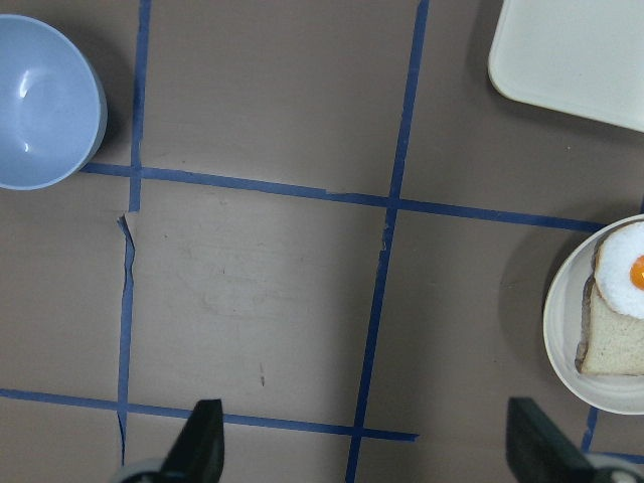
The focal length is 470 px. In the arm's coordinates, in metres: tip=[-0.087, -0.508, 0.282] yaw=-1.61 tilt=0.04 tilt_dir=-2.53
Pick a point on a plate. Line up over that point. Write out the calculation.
Plate: at (618, 394)
Where the gripper would land: (332, 260)
Offset right in the image ≈ 0.280 m
Offset up in the image ≈ -0.141 m
Image right, in the arm's axes = (cos(yaw), sin(yaw)) = (cos(-1.61), sin(-1.61)) = (-0.039, -0.999)
Image up, in the arm's axes = (-sin(yaw), cos(yaw)) = (0.999, -0.039)
Move = offset right × image right + offset up × image up = 0.280 × (-0.039, -0.999) + (-0.141) × (0.999, -0.039) = (-0.152, -0.274) m
Goal = tip + move = (-0.087, -0.508) + (-0.152, -0.274) = (-0.239, -0.782) m
Length of the move = √((-0.152)² + (-0.274)²) = 0.313 m
Already lined up (within 0.02 m)? 0.313 ≥ 0.02, so no
